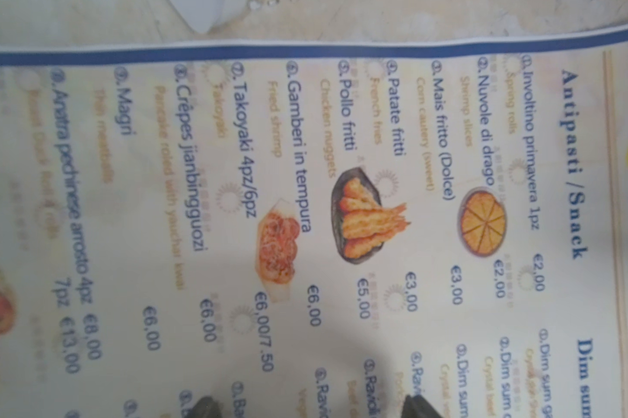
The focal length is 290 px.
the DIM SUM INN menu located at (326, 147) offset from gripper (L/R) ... right by 0.3 in
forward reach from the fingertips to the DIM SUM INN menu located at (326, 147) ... 1.3 in
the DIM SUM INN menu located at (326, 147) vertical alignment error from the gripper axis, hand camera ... up by 2.8 in
